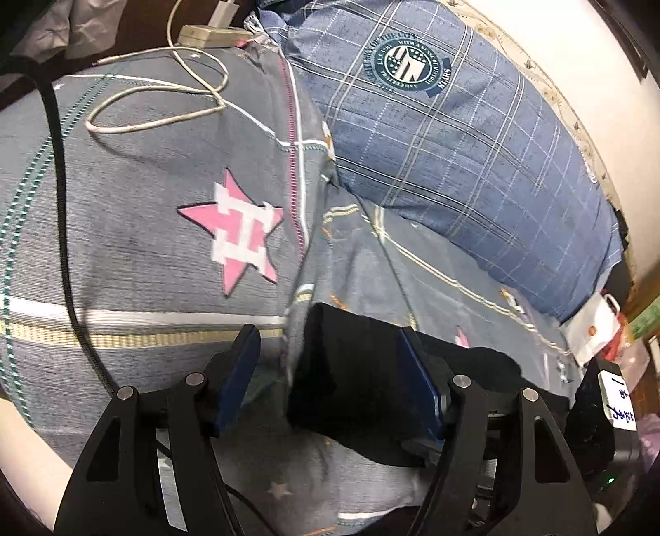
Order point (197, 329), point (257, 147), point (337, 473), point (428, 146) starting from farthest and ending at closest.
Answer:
point (428, 146) → point (257, 147) → point (337, 473) → point (197, 329)

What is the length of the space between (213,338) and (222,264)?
0.160 ft

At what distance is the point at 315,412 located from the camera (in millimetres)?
166

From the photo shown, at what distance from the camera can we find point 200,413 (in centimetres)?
6.1

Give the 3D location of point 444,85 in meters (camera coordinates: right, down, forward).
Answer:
(0.214, -0.336, 0.336)

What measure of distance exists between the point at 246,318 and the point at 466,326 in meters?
0.306

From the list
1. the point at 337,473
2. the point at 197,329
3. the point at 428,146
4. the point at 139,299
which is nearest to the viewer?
the point at 139,299

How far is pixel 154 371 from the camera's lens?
91 mm

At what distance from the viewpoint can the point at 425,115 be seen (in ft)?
1.208

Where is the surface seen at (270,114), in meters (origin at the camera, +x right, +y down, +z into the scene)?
(-0.068, -0.185, 0.258)

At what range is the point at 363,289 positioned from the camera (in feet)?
0.923

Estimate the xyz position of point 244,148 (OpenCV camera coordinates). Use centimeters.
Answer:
(-7.5, -10.9, 20.2)

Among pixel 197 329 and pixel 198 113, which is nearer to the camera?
pixel 197 329

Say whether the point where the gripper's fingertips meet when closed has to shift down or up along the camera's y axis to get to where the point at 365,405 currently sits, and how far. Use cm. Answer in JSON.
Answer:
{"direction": "down", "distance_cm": 6.6}

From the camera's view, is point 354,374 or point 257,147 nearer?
point 354,374

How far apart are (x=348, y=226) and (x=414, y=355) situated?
0.273m

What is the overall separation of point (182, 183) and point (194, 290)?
0.070 metres

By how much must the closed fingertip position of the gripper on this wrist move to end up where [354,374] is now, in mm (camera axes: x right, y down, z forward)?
(21, 45, 50)

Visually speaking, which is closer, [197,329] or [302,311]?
[197,329]

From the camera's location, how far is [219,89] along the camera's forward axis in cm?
19.5

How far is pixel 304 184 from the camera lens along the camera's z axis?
265 mm

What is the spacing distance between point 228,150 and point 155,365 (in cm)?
16.9

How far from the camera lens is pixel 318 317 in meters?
0.214

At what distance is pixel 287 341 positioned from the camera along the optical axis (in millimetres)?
198

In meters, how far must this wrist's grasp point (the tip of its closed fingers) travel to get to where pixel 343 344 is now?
0.073

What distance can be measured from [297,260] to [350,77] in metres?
0.339

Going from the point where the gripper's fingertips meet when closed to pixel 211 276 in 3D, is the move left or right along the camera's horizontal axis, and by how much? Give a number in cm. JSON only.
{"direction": "left", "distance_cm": 6.9}
